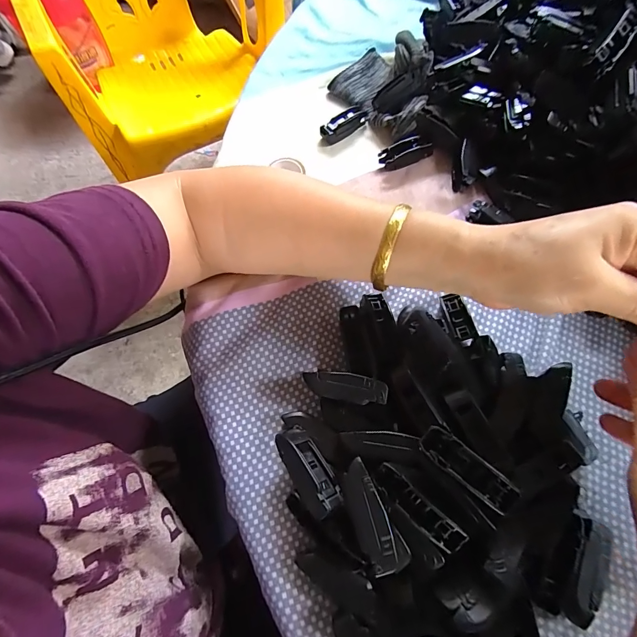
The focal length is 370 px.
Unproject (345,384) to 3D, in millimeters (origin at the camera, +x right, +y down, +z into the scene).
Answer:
(18, 42, 241)

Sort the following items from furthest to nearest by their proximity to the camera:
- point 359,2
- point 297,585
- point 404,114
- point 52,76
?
1. point 52,76
2. point 359,2
3. point 404,114
4. point 297,585

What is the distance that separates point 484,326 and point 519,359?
37mm

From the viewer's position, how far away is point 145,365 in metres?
1.103

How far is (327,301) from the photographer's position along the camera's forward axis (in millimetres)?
293

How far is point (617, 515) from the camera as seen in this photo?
24.1 centimetres

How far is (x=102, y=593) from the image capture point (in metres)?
0.214

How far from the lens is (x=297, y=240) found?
243mm

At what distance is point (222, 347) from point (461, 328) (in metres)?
0.179

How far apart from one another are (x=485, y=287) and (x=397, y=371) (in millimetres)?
76

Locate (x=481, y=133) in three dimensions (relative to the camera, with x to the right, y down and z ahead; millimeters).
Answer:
(144, -164, 325)

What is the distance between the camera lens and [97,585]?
0.690ft

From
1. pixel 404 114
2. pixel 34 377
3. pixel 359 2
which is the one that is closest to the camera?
pixel 34 377

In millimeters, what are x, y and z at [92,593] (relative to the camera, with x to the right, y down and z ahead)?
(-126, 153, 211)

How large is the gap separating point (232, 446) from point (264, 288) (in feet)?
0.392

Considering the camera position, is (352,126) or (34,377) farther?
(352,126)

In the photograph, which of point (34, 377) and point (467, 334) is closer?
point (34, 377)

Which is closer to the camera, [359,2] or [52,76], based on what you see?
[359,2]

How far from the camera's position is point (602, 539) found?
0.222m

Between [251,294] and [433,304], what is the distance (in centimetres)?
14.4

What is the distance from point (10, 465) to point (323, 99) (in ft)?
1.293

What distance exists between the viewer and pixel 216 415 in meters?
0.269

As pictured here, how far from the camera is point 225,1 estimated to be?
5.803ft
